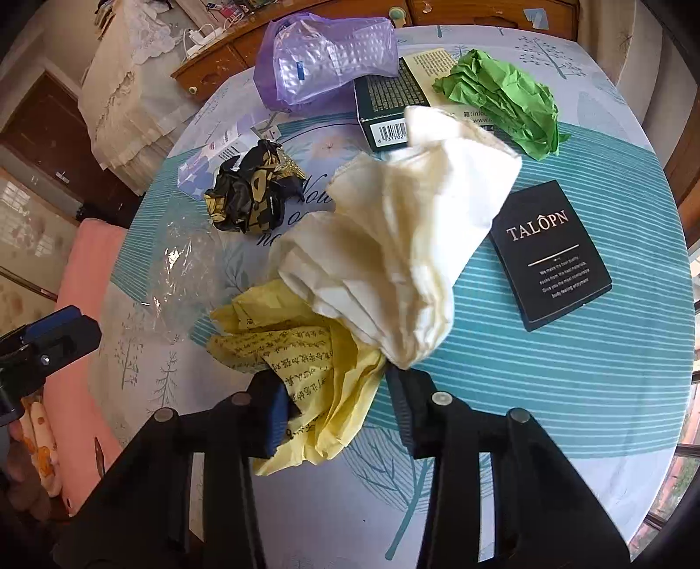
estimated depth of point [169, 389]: 7 inches
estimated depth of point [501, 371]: 4 inches
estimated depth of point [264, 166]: 6 inches
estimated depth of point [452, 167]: 3 inches
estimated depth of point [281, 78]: 5 inches
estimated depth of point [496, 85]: 4 inches
